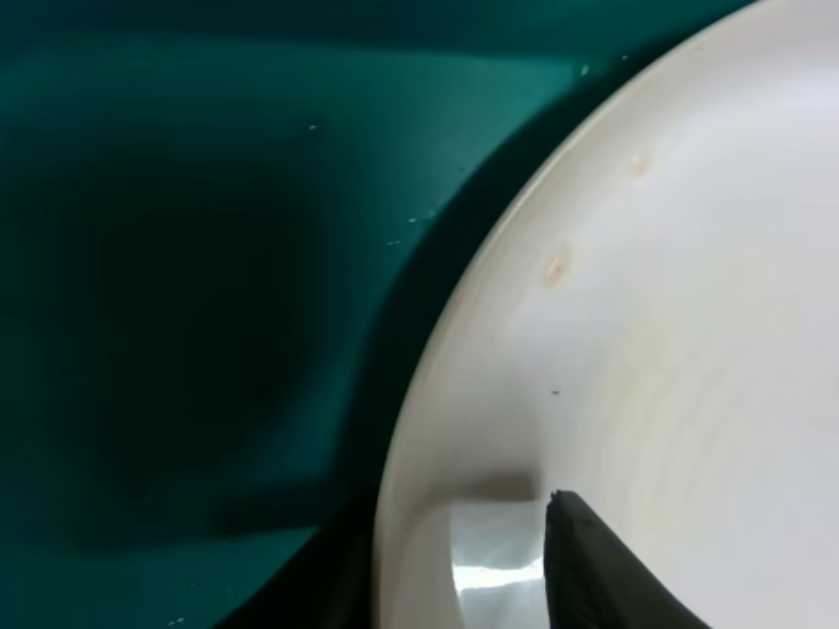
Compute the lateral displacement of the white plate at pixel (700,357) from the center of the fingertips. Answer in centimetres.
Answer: Right by 4.4cm.
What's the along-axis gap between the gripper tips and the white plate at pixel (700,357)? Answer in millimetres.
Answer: Approximately 21mm.
